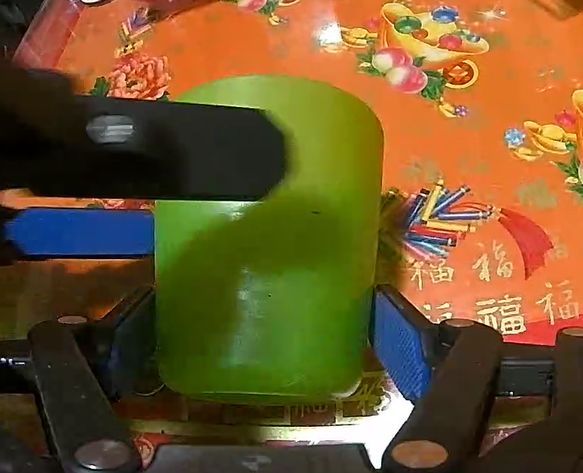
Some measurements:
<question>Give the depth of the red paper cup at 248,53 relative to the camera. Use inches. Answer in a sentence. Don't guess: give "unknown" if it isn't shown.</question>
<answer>unknown</answer>
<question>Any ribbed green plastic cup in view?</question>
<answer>yes</answer>
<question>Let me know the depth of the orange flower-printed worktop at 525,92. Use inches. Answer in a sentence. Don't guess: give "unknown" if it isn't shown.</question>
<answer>It's roughly 7.9 in from the lens.</answer>
